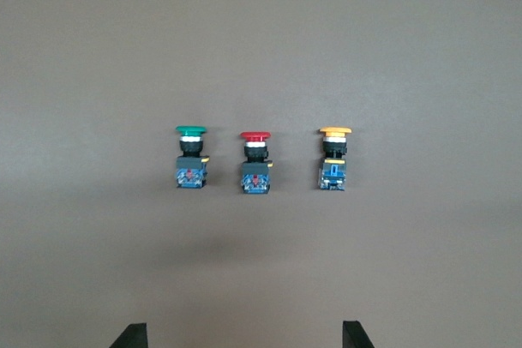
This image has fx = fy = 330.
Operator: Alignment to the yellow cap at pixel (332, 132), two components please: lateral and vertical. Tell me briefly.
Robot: 9.4 cm to the right and 12.2 cm up, roughly.
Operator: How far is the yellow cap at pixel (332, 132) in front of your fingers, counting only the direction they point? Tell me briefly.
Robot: 26.0 cm or so.
